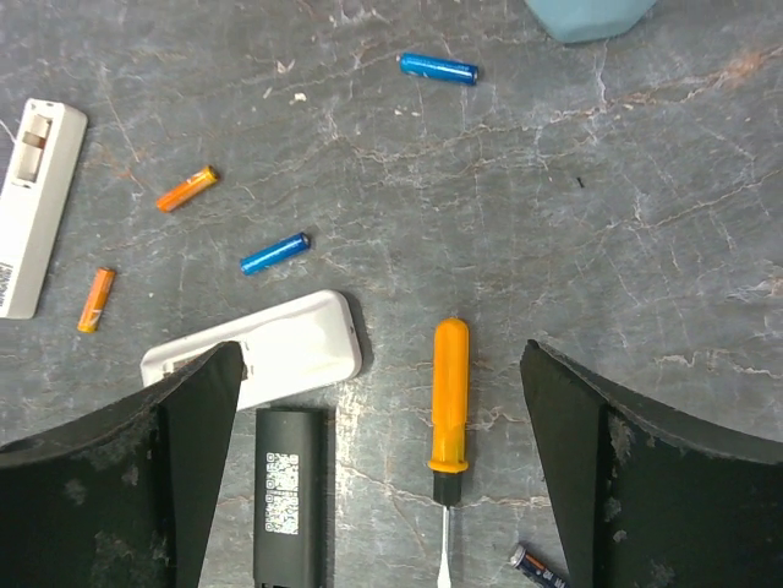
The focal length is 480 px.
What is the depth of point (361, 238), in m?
0.27
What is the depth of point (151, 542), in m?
0.09
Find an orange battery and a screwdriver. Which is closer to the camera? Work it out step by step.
Orange battery: pixel (102, 284), depth ≈ 30.6 cm
Screwdriver: pixel (449, 358), depth ≈ 23.2 cm
Comparison: 23.2 < 30.6
Answer: screwdriver
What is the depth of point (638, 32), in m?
0.24
